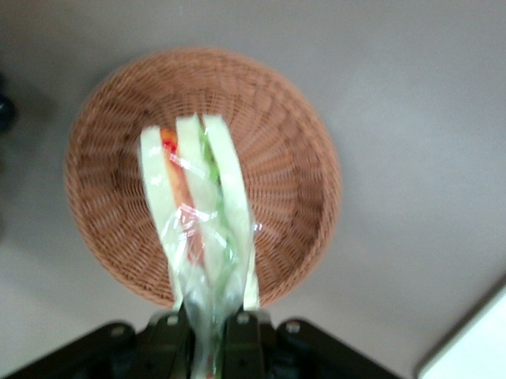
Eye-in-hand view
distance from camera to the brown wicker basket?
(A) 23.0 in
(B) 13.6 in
B
